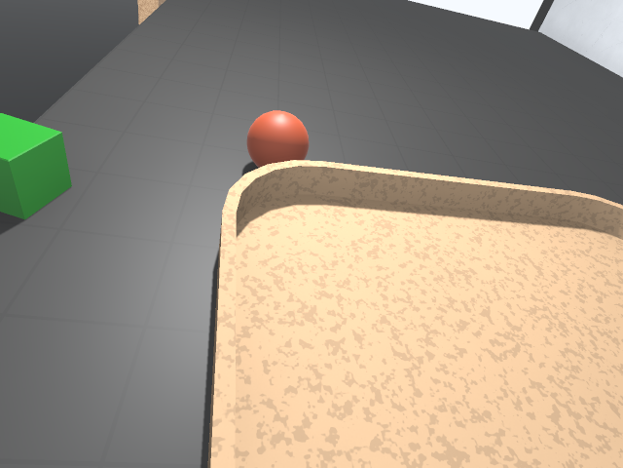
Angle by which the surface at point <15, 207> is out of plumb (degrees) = 0
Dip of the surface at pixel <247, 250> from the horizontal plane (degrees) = 0
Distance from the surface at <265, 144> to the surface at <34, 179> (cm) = 11.8
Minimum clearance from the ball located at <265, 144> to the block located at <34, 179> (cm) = 9.9
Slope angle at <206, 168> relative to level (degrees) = 0
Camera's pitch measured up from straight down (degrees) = 52
